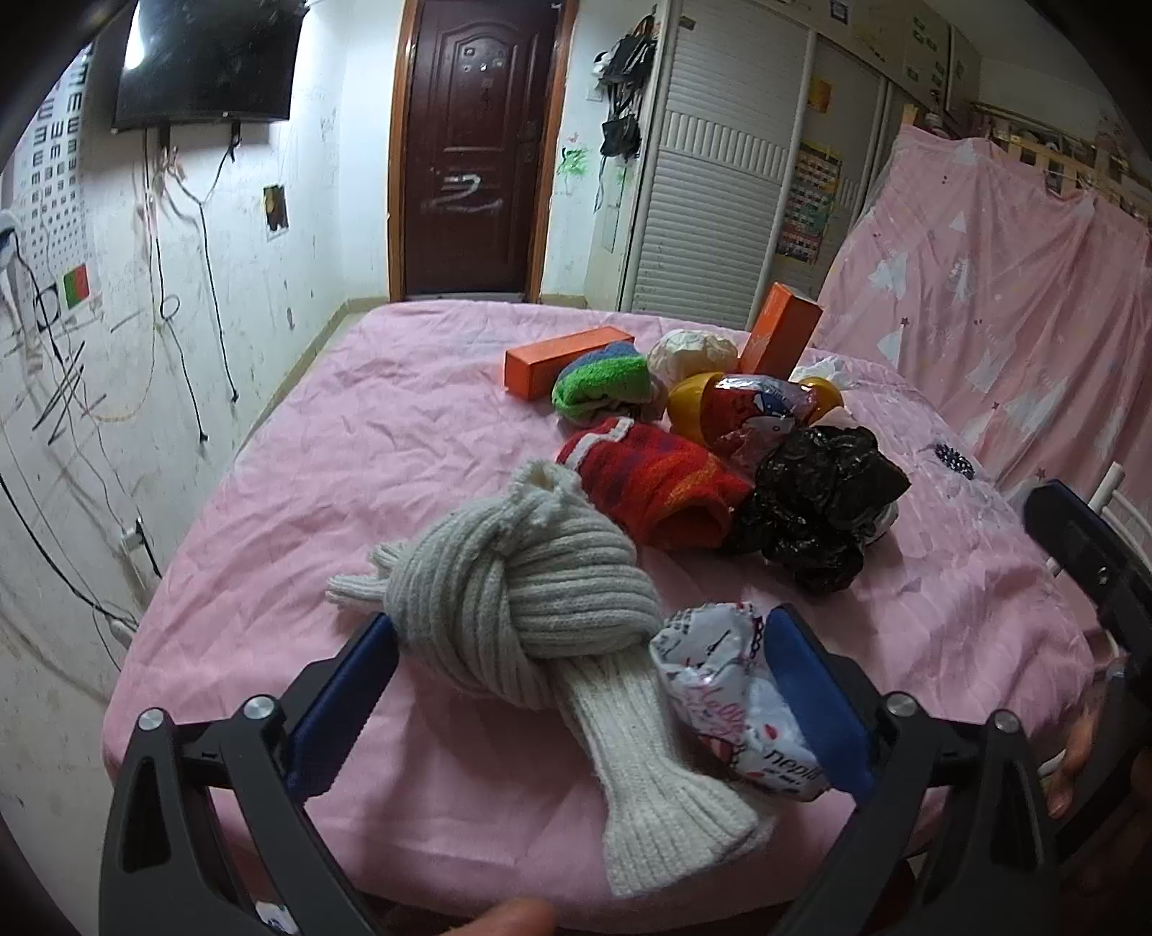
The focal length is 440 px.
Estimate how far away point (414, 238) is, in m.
2.13
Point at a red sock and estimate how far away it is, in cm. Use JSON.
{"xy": [656, 483], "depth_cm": 15.7}
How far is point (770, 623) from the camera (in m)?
0.10
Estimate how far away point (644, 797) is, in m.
0.07
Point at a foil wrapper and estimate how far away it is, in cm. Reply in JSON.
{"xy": [764, 411], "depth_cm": 21.1}
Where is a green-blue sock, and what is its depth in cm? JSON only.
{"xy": [605, 382], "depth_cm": 21.9}
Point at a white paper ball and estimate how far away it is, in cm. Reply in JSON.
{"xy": [692, 353], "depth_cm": 23.8}
